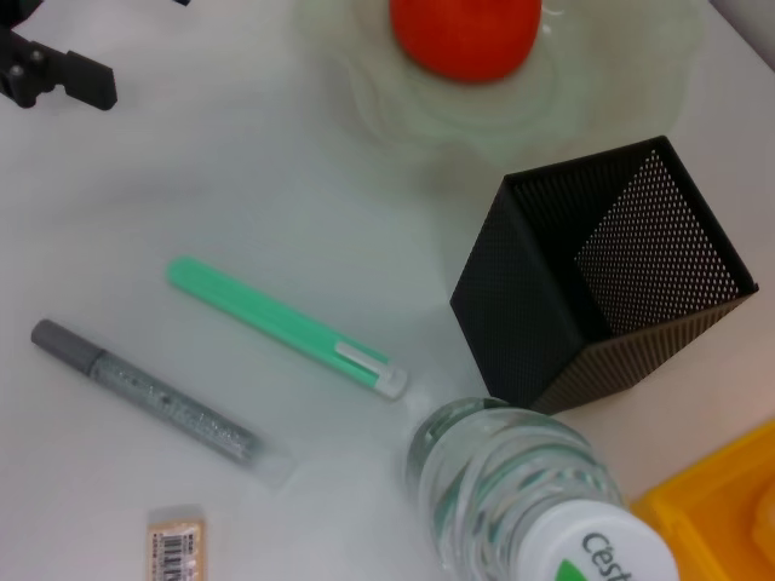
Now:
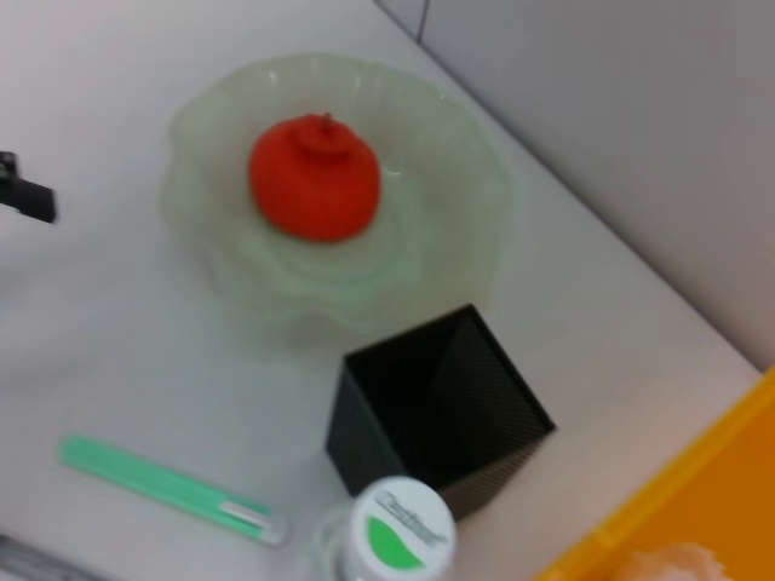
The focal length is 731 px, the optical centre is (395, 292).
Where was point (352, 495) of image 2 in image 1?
[480, 356]
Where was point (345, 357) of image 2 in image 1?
[508, 179]
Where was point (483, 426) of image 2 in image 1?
[648, 292]
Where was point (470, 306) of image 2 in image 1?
[662, 139]
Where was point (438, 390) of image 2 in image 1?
[591, 253]
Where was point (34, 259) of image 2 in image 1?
[154, 70]
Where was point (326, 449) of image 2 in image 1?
[454, 302]
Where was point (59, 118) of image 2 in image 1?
out of view
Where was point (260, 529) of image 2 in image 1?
[377, 377]
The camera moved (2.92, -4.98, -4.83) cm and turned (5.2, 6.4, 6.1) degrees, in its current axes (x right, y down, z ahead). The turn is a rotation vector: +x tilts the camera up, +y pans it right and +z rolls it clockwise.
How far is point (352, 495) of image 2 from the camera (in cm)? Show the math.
Same point in image 1: (480, 356)
Lens distortion: small
Without the rotation = (480, 356) rotated by (-5.2, -6.4, -6.1) degrees = (408, 418)
Parallax in y = 418 - 495 = -77 px
Pixels from centre = 418 - 292 = 126 px
Depth = (focal length · move down - pixels from centre · move ahead) / parallax = (731 · (-4.98) - 126 · (-4.83)) / (-77) = (-3640.38 - (-608.58)) / (-77) = -3031.8 / (-77) = 39.4 cm
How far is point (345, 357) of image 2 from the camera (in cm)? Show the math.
Same point in image 1: (508, 179)
Lens distortion: small
Without the rotation = (508, 179) rotated by (-5.2, -6.4, -6.1) degrees = (416, 240)
Parallax in y = 240 - 357 = -117 px
Pixels from centre = 240 - 292 = -52 px
Depth = (focal length · move down - pixels from centre · move ahead) / parallax = (731 · (-4.98) - (-52) · (-4.83)) / (-117) = (-3640.38 - 251.16) / (-117) = -3891.54 / (-117) = 33.3 cm
